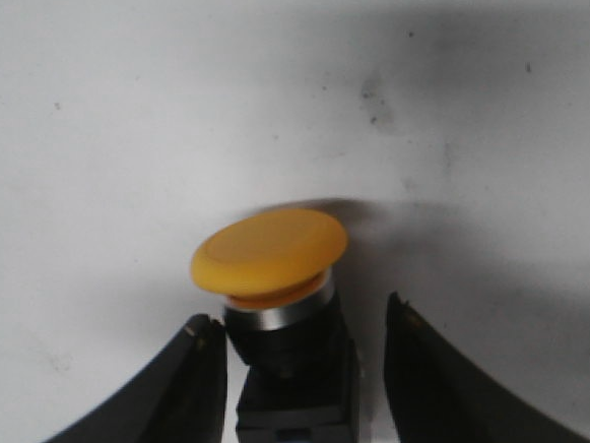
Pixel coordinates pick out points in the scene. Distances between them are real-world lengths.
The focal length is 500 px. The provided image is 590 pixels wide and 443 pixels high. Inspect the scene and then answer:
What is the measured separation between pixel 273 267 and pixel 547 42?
8.5 centimetres

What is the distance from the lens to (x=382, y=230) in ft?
0.460

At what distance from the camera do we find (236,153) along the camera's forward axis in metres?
0.141

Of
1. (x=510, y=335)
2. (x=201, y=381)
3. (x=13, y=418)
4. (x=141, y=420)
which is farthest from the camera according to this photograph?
(x=13, y=418)

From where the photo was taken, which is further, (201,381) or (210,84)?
(210,84)

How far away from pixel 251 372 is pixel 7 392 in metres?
0.105

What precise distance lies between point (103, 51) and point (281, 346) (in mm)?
94

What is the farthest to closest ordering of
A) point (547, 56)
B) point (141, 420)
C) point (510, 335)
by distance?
point (510, 335) > point (547, 56) > point (141, 420)

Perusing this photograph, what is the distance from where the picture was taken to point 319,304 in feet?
0.369

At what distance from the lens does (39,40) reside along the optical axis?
14.0 centimetres

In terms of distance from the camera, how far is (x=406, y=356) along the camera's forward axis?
0.317ft

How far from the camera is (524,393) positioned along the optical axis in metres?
0.147

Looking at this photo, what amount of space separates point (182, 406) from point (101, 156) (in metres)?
0.090

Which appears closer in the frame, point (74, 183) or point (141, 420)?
point (141, 420)

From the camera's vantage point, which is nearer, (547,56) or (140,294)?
(547,56)

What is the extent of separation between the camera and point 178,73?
0.449 feet

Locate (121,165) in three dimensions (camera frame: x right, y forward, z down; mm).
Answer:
(-51, 147, -17)

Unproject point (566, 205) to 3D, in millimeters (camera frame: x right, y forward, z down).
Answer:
(70, 131, -4)

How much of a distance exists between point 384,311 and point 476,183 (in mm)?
45

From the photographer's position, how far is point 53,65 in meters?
0.142

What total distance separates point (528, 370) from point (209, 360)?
0.316 feet

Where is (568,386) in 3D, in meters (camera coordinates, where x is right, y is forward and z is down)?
(0.077, 0.144, 0.047)

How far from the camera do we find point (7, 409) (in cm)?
17.8
